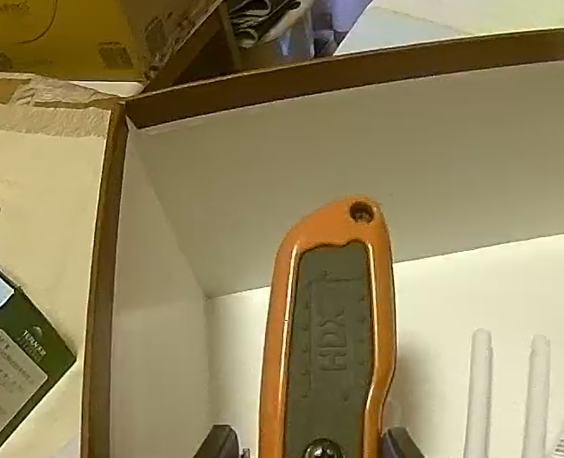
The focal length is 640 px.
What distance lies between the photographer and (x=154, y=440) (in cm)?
17.1

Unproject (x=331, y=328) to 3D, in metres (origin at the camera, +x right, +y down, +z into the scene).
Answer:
(0.012, 0.024, 0.158)

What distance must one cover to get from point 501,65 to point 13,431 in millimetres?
552

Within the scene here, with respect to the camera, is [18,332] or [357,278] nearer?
[357,278]

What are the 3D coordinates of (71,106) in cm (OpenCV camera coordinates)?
(-30.3, -17.9, 88.4)

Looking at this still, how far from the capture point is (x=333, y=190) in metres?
0.238

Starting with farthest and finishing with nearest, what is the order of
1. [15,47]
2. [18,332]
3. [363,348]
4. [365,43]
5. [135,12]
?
[15,47] > [135,12] > [18,332] > [365,43] > [363,348]

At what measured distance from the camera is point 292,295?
164 mm

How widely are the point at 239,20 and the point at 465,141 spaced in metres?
1.108

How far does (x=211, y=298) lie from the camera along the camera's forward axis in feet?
0.935

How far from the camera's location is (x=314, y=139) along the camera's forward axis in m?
0.217

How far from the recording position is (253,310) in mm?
280

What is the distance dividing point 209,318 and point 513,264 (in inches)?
5.37

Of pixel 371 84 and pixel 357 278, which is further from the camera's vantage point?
pixel 371 84

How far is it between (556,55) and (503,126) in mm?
34

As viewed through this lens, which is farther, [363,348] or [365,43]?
[365,43]

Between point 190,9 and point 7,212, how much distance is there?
474 millimetres

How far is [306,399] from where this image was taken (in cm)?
14.8

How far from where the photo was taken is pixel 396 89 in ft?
0.667

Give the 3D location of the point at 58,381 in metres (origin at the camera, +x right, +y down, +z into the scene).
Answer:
(-0.221, 0.146, 0.593)

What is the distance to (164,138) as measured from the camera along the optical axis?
0.208 m

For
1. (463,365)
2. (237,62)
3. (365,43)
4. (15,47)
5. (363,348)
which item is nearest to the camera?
(363,348)
